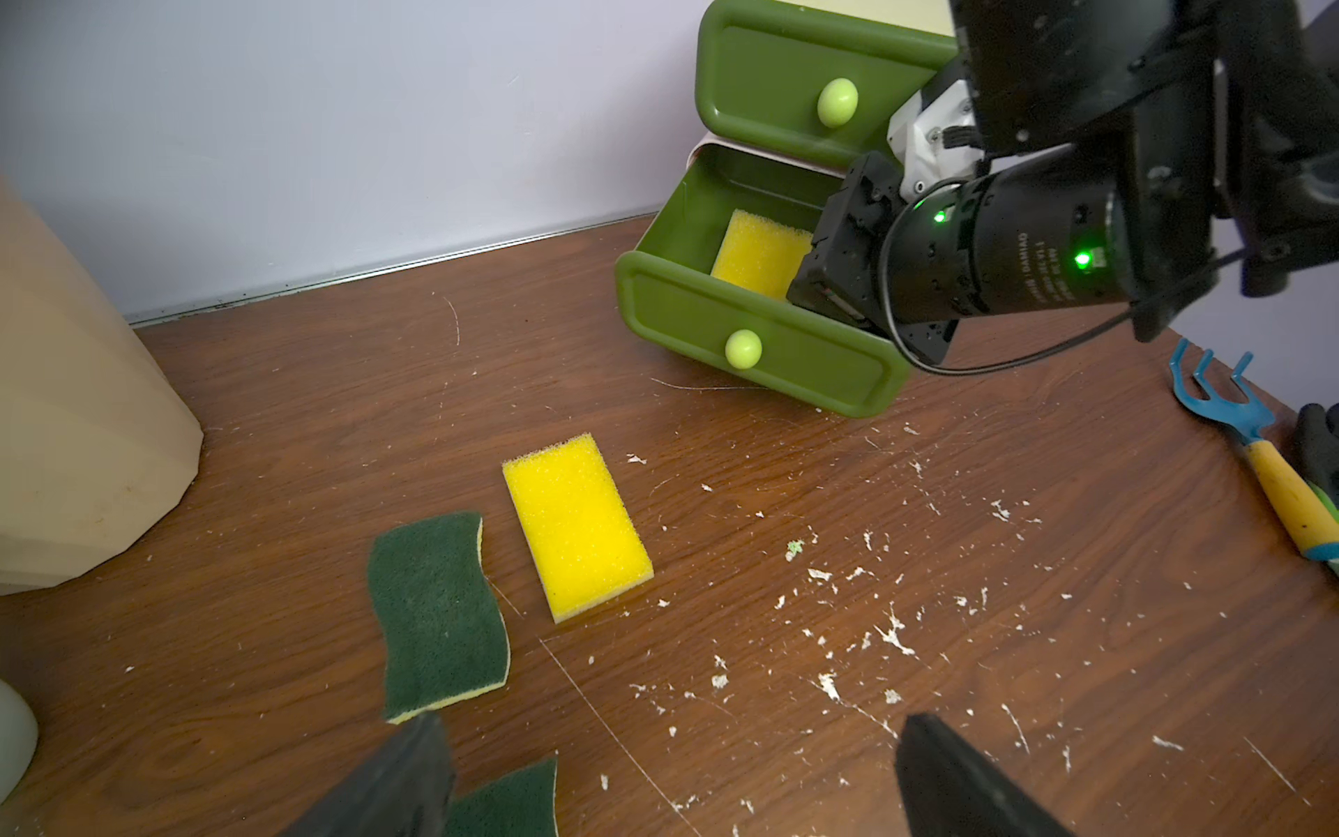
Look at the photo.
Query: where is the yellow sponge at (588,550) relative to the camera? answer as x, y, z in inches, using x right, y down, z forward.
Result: (-2.1, 2.4, 12.3)
